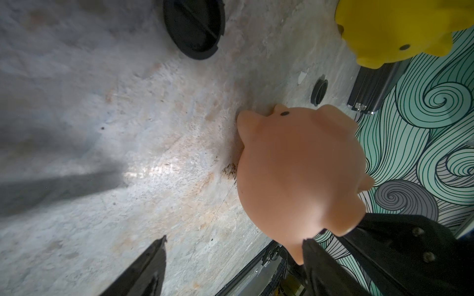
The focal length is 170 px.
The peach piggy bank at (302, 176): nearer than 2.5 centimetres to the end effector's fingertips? no
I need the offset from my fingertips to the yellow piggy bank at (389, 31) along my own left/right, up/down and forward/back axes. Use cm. right: 15.7 centimetres, up: 11.3 centimetres, forward: 13.8 centimetres
